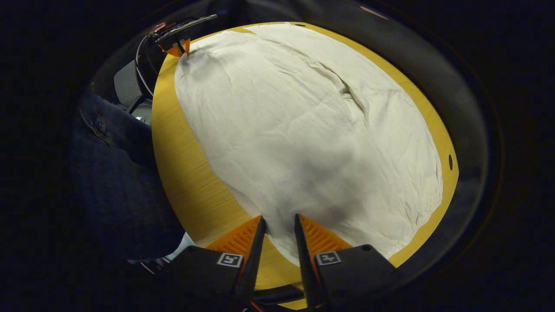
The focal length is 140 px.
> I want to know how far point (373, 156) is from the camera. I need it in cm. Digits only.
14.6
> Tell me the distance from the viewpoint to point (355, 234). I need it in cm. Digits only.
12.7
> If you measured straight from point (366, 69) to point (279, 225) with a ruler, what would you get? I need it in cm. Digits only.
35.1
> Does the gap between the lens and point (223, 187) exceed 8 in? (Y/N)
N
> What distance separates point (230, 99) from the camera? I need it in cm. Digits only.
16.3
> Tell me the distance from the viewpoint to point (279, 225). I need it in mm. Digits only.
134
